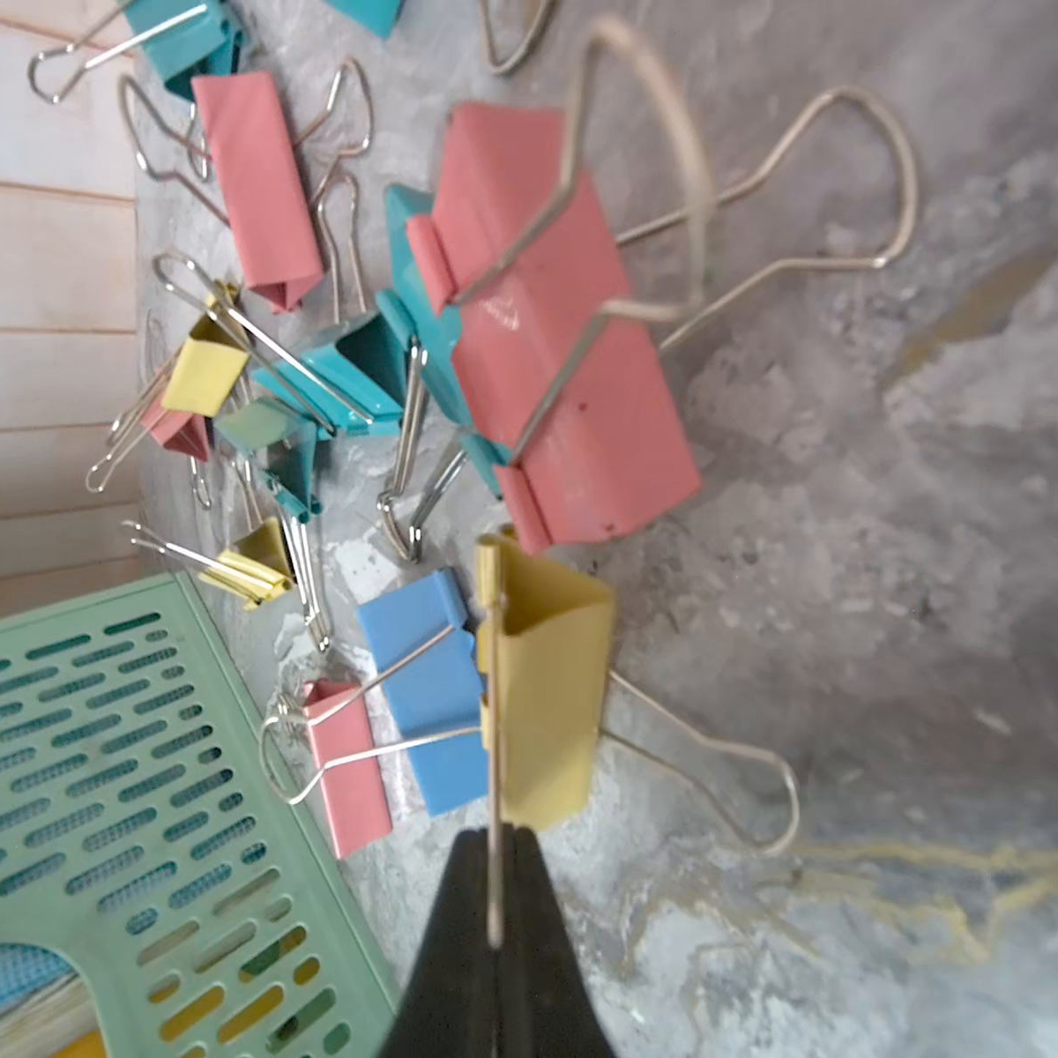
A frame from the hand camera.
1. If a divider is placed between the blue binder clip at pixel (x=435, y=689) and the pink clip at pixel (x=242, y=112), on which side of it in the image does the pink clip at pixel (x=242, y=112) end up, left or right?
A) left B) right
A) left
2. After rotating the frame by 180°, which direction from the pink clip at pixel (x=242, y=112), left or right, would you look to find the blue binder clip at pixel (x=435, y=689)?
A) left B) right
A) left
